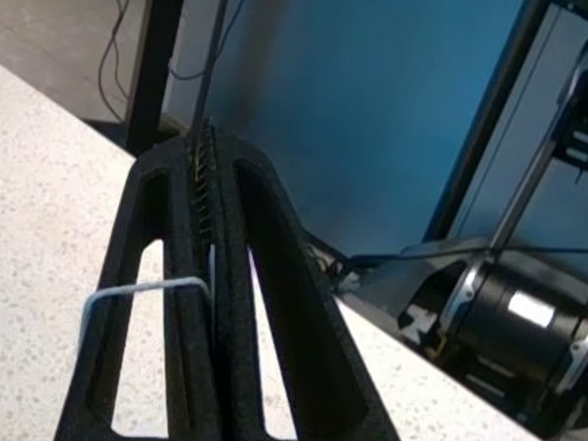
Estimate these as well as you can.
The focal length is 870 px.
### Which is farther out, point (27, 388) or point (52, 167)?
point (52, 167)

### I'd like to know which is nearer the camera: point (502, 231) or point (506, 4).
point (502, 231)

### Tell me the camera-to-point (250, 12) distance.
around 5.9 feet

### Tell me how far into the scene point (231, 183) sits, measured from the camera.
around 0.4 feet

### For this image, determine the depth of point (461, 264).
around 5.0 feet

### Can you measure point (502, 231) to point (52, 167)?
around 2.6 feet

